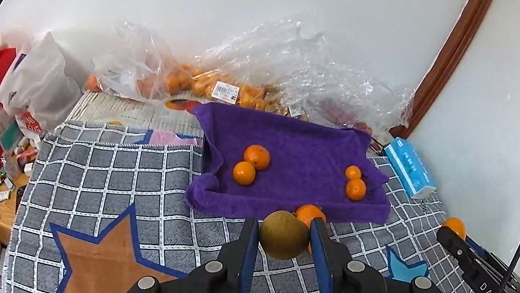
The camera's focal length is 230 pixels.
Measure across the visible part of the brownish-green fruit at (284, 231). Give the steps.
Physical size ≈ 2.7 cm
Edge pixels: (284, 210), (284, 260)
Size in pixels = 260 - 210 = 50 px
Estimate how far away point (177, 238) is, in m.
0.232
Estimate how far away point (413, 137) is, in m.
0.741
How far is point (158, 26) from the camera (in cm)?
38.0
